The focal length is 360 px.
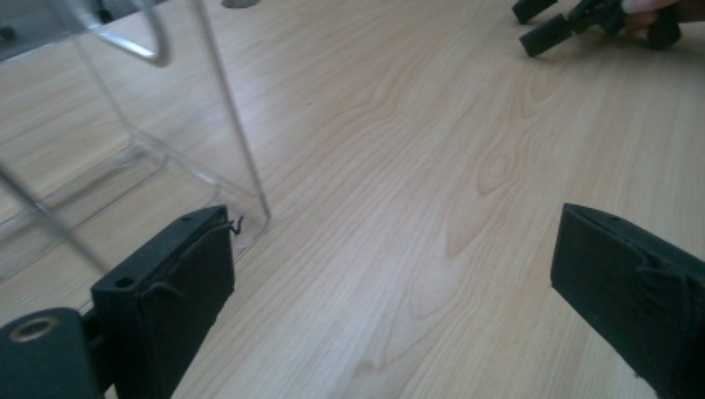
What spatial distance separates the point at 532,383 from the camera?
0.537ft

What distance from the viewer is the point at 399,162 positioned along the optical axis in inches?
10.26

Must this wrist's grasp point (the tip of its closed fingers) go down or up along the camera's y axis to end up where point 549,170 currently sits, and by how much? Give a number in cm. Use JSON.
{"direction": "up", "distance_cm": 2.8}

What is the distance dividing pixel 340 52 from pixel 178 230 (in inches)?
13.06

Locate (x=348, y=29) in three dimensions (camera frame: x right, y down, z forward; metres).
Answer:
(-0.005, -0.191, 0.403)

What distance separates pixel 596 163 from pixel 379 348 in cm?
20.4

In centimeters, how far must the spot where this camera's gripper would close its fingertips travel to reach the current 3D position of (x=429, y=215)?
12.1

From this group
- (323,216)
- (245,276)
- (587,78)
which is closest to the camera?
(245,276)

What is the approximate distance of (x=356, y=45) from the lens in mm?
377

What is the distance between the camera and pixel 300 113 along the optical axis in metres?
0.300

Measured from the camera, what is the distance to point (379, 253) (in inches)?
8.29

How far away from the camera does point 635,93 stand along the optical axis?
31.0 cm

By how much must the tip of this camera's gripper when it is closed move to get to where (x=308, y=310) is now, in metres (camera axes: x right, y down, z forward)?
(-0.033, 0.050, 0.075)

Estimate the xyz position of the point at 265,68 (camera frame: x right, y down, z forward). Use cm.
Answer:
(-8.5, -12.7, 34.9)

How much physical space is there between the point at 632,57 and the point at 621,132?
0.433 ft

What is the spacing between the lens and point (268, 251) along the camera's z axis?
21.3cm

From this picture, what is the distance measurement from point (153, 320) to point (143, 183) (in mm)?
223

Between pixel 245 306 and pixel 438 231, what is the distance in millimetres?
119

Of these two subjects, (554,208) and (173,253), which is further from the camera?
(554,208)

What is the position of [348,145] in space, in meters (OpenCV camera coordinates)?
(-0.004, -0.041, 0.273)

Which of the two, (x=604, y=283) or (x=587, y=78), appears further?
(x=587, y=78)

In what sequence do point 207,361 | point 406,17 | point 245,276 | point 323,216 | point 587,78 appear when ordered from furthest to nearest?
1. point 406,17
2. point 587,78
3. point 323,216
4. point 245,276
5. point 207,361

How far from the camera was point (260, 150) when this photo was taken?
0.271 m

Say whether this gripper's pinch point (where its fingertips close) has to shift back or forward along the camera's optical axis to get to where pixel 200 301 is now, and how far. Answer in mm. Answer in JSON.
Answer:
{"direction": "back", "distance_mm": 38}

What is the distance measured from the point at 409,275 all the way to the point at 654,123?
244 mm

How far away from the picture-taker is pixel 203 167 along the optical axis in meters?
0.257

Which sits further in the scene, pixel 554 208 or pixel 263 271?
pixel 554 208
